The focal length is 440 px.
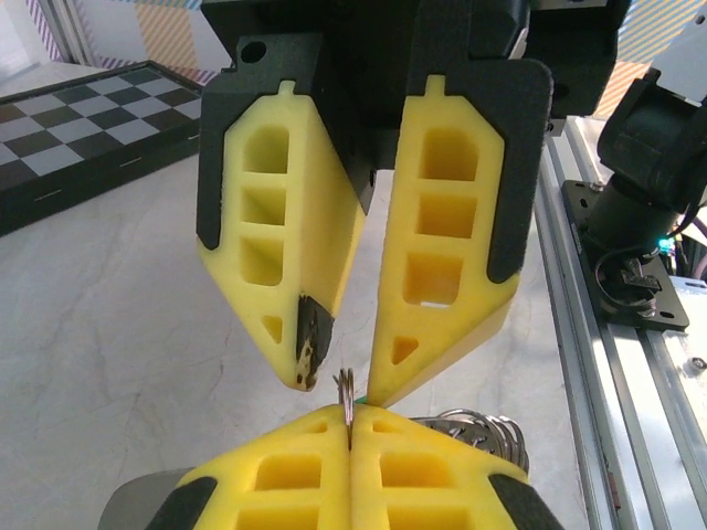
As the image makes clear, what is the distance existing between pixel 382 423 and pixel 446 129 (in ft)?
0.185

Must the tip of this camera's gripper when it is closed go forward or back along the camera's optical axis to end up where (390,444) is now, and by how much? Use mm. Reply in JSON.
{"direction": "back", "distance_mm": 20}

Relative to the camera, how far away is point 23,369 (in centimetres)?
28.6

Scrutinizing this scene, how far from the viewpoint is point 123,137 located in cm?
43.1

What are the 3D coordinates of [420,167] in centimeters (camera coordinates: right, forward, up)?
(1.4, 8.3, 1.9)

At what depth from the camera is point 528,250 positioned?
40.4 cm

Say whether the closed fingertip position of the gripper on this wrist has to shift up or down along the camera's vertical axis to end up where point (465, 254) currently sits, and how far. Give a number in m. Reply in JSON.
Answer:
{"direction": "up", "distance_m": 0.037}

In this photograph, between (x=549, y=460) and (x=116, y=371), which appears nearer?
(x=549, y=460)

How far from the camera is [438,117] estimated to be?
0.080 meters

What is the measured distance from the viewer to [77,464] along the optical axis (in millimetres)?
246

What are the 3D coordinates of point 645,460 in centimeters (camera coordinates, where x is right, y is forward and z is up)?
(18.5, 26.6, -12.1)

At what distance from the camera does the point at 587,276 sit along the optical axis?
0.371 meters

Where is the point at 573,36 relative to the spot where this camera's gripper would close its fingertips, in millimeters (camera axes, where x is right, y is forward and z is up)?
(52, 6, 88)

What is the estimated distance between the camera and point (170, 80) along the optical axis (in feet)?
1.754

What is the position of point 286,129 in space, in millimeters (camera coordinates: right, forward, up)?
(-13, 90, 29)

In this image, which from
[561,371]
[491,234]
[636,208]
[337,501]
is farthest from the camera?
[636,208]

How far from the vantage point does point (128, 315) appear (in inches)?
12.75

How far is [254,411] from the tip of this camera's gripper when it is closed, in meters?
0.201

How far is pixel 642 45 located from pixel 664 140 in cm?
36.0

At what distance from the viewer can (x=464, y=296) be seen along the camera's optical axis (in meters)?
0.081

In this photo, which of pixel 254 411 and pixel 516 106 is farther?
pixel 254 411

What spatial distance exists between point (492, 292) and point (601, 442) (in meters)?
0.263

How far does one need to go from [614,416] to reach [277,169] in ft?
0.969

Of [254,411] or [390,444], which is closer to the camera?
[390,444]

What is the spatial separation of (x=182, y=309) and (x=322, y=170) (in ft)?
0.875

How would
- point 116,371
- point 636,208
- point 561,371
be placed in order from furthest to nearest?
1. point 636,208
2. point 561,371
3. point 116,371

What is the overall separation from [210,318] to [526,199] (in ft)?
0.944
